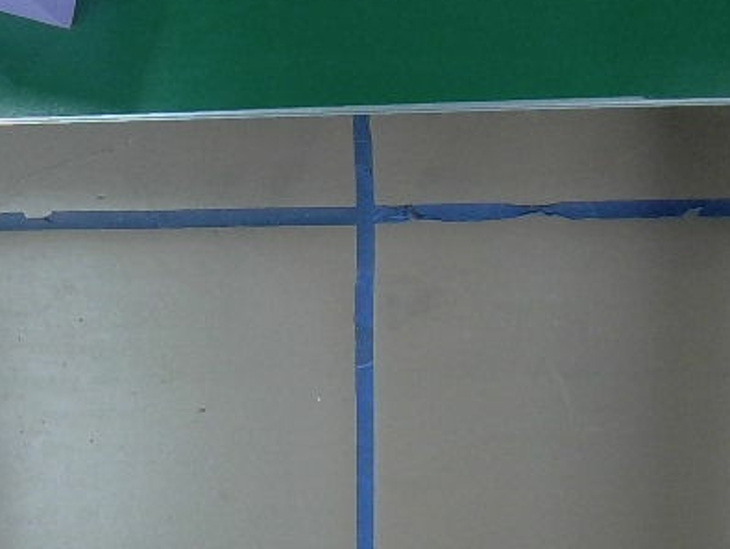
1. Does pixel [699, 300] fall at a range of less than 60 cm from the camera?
yes
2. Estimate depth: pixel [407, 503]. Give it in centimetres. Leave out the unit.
49.5
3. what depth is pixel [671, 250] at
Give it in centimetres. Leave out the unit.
49.0
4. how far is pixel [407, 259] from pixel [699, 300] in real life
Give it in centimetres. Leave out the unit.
16.5
